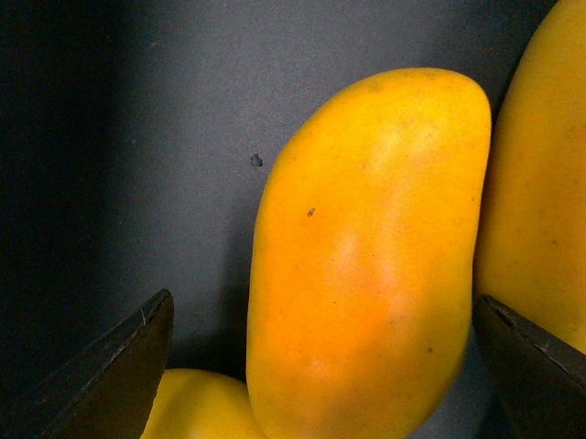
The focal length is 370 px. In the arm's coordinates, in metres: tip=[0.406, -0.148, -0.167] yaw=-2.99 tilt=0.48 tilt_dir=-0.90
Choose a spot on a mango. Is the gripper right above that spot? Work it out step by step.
Mango: at (367, 184)
Spot straight below the gripper: (322, 305)
Gap right in the picture: about 0.011 m
Gap up in the picture: about 0.034 m
Picture right, in the arm's axes = (cos(yaw), sin(yaw)) = (cos(-2.99), sin(-2.99)) = (-0.989, -0.151)
Picture up, in the arm's axes = (-sin(yaw), cos(yaw)) = (0.151, -0.989)
Move = gap right * picture right + gap up * picture up = 0.011 * (-0.989, -0.151) + 0.034 * (0.151, -0.989) = (-0.006, -0.035) m
Target = tip + move = (0.406, -0.148) + (-0.006, -0.035) = (0.400, -0.183) m
Length of the move = sqrt((-0.006)^2 + (-0.035)^2) = 0.036 m
Lined up (within 0.02 m)? 0.036 >= 0.02, so no
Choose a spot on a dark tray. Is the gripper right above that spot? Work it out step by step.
Dark tray: at (137, 137)
Spot straight below the gripper: (322, 305)
Gap right in the picture: about -0.076 m
Gap up in the picture: about 0.049 m
Picture right, in the arm's axes = (cos(yaw), sin(yaw)) = (cos(-2.99), sin(-2.99)) = (-0.989, -0.151)
Picture up, in the arm's axes = (-sin(yaw), cos(yaw)) = (0.151, -0.989)
Move = gap right * picture right + gap up * picture up = -0.076 * (-0.989, -0.151) + 0.049 * (0.151, -0.989) = (0.083, -0.037) m
Target = tip + move = (0.406, -0.148) + (0.083, -0.037) = (0.489, -0.185) m
Length of the move = sqrt(0.083^2 + (-0.037)^2) = 0.091 m
Lined up (within 0.02 m)? 0.091 >= 0.02, so no
